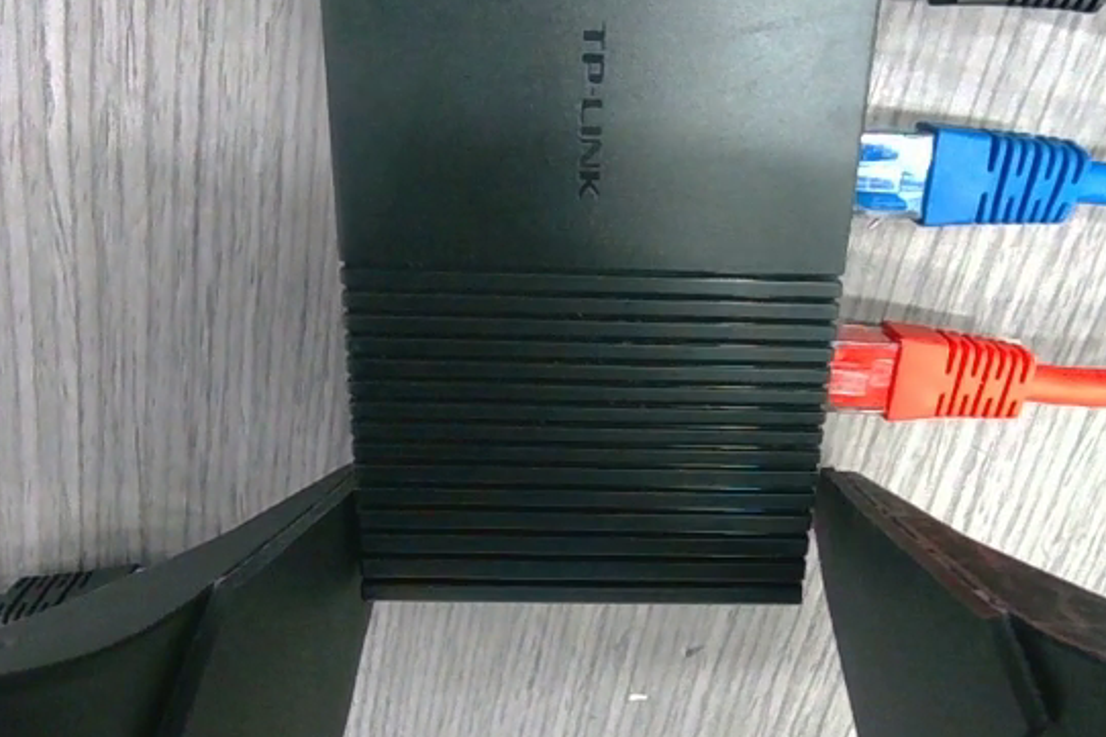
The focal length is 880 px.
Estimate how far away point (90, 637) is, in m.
0.076
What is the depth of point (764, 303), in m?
0.114
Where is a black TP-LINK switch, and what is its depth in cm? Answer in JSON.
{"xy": [598, 41], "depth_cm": 10.2}
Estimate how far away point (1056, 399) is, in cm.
13.7
